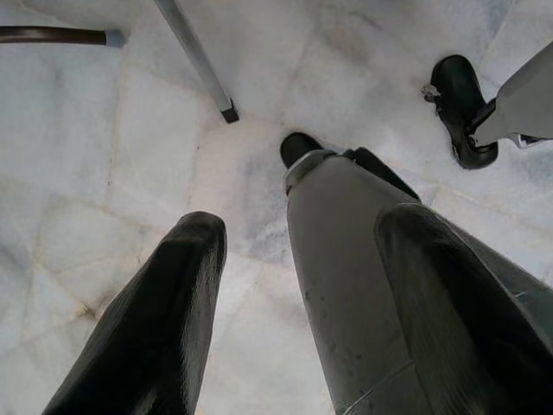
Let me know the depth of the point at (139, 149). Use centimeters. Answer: approximately 60.8 cm
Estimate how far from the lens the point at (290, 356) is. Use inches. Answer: approximately 27.7 in
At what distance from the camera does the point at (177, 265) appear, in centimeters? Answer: approximately 6.9 cm
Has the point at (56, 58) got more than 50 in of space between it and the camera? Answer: no
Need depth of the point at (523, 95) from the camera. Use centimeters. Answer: approximately 37.0 cm
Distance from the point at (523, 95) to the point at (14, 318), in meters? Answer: approximately 0.919 m
